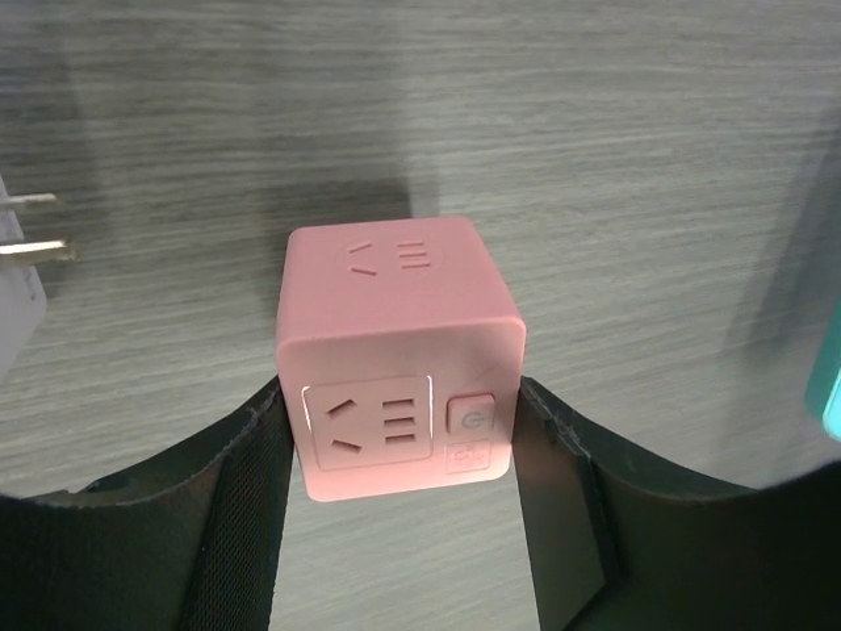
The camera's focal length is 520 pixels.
Query: What's the minimum gripper opening that fits around the pink socket cube at column 401, row 329, in cm? No need to be exact.
Result: 6
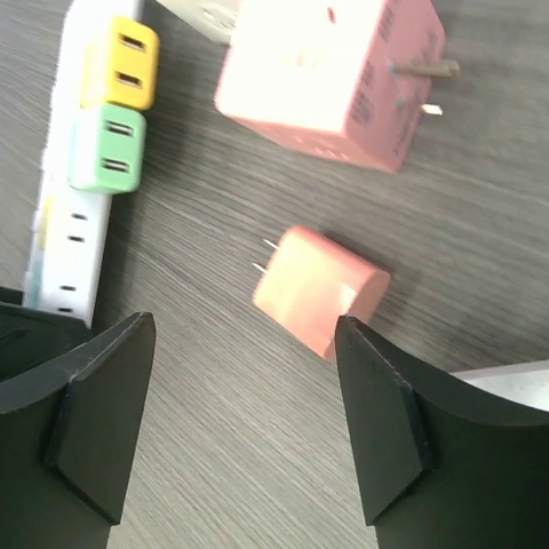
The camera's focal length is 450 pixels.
Query: What's the minimum gripper opening that fits around the plugged-in green plug at column 108, row 137, in cm? No need to be exact.
Result: 4
